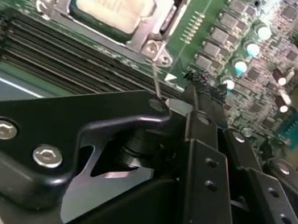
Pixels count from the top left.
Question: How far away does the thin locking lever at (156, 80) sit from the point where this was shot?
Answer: 22.1 centimetres

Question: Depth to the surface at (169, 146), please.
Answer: 11.3 centimetres

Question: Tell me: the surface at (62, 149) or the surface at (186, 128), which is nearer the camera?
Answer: the surface at (62, 149)

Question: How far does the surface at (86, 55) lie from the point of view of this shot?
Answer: 22.0 centimetres

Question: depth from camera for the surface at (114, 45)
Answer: 21.5 centimetres

